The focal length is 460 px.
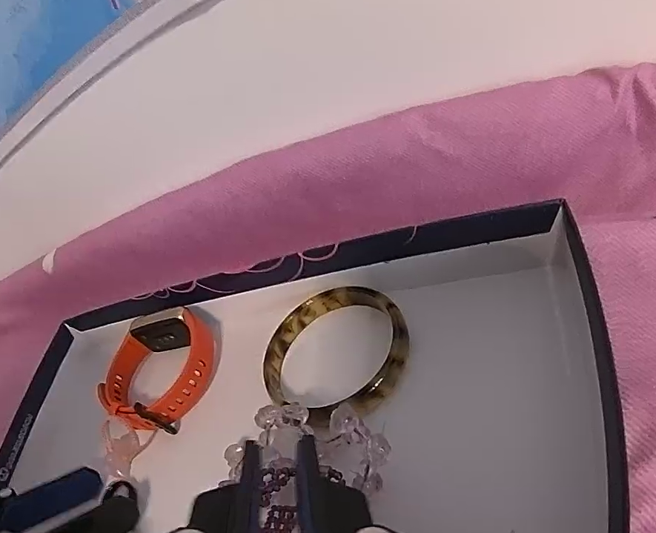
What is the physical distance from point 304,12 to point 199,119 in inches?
3.62

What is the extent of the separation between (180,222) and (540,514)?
255mm

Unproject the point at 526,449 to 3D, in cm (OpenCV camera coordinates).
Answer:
(6.3, 5.3, 12.3)

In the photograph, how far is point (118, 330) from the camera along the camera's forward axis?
0.833 ft

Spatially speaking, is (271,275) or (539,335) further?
(271,275)

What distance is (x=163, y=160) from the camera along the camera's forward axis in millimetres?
276

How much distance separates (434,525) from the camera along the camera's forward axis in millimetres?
119

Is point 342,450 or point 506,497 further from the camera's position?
point 342,450

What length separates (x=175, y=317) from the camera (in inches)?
8.37

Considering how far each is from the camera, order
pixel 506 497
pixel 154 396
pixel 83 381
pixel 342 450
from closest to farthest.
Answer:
pixel 506 497 → pixel 342 450 → pixel 154 396 → pixel 83 381

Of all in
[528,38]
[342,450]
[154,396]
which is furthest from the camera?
[154,396]

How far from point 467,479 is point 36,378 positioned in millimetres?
258

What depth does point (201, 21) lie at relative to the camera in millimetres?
204

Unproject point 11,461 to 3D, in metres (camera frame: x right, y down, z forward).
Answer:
(-0.190, 0.112, 0.206)

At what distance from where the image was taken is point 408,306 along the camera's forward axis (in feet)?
0.593

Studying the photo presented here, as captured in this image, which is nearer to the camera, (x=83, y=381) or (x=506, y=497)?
(x=506, y=497)

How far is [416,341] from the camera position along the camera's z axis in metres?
0.168

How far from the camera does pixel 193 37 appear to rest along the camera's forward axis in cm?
21.2

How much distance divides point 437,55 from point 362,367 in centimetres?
15.0

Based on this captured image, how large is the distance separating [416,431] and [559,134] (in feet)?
0.483

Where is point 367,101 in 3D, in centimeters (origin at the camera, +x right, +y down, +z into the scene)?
(2.2, -8.6, 22.5)

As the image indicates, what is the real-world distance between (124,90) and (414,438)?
242mm

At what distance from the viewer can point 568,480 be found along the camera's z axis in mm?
110
